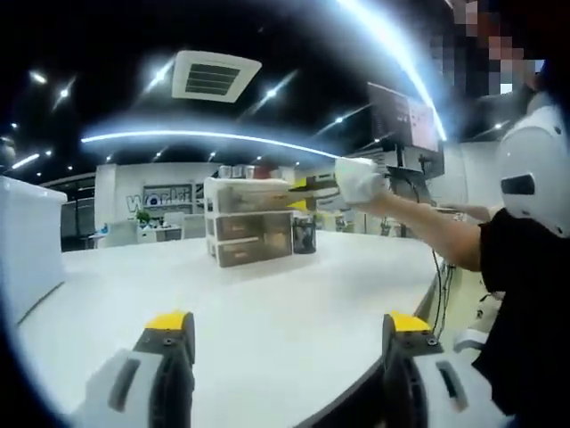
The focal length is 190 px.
**Range to the surface at (348, 273)? (Unit: centimetres) Round it.**
41 centimetres.

**distance camera the surface at (294, 101)
(Unit: centimetres) Round it.**
265 centimetres.

**ok so the surface at (337, 263) and the surface at (291, 201), which one is further away from the camera in this shot**
The surface at (337, 263).

